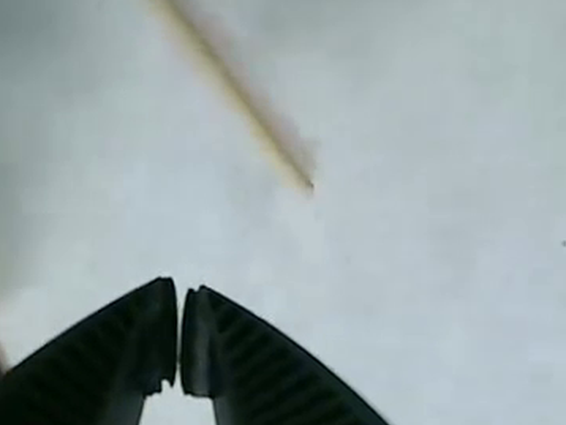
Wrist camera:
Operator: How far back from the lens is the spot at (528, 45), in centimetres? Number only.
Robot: 15.0
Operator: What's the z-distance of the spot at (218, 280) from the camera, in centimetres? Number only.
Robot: 18.6
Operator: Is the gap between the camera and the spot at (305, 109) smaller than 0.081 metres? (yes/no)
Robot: no
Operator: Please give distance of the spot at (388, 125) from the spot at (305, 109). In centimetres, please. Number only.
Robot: 1.8
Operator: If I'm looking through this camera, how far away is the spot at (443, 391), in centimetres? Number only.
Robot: 19.8
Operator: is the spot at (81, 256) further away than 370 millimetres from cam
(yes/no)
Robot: no
